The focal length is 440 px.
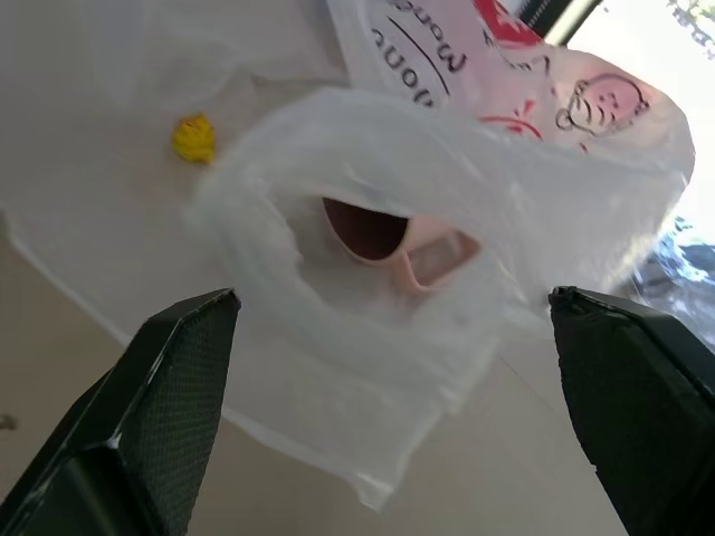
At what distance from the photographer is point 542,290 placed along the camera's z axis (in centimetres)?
11.5

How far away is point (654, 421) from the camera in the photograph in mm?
65

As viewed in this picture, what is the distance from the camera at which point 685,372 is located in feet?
0.203

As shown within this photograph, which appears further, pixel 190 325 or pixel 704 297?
pixel 704 297

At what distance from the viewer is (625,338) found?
7.2 centimetres

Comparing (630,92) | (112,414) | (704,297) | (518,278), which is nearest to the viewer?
(112,414)

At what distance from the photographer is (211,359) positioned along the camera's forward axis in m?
0.086

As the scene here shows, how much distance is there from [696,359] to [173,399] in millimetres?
79

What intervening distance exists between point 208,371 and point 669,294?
435 mm

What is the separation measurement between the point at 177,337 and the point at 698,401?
7.6 centimetres

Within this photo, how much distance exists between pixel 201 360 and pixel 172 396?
0.013 meters

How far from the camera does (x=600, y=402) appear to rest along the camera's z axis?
7.8cm

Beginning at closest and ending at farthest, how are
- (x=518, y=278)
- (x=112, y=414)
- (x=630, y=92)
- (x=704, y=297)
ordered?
1. (x=112, y=414)
2. (x=518, y=278)
3. (x=630, y=92)
4. (x=704, y=297)

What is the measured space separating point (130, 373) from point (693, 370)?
80 millimetres

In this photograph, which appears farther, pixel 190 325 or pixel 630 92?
pixel 630 92

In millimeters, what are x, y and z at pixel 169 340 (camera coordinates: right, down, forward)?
(-29, 11, 70)

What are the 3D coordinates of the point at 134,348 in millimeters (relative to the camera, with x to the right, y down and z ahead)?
(-34, 13, 68)

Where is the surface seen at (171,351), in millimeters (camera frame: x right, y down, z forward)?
(-28, 13, 69)

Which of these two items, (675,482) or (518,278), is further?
(518,278)

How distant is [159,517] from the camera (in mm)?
63

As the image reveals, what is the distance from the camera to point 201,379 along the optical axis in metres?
0.080

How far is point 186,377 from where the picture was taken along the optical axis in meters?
0.073

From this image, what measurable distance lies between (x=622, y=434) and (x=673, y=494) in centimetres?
1.1
